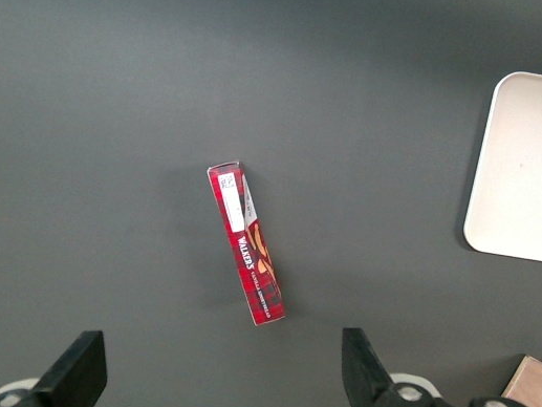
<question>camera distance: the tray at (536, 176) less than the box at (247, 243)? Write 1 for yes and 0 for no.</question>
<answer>0</answer>
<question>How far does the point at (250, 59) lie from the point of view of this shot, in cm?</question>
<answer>58</answer>
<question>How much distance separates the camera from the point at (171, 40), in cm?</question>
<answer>57</answer>
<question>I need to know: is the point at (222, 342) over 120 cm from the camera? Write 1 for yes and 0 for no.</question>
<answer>0</answer>
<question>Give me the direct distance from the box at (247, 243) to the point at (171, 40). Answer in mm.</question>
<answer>311</answer>
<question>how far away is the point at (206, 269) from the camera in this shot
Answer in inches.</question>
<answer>24</answer>
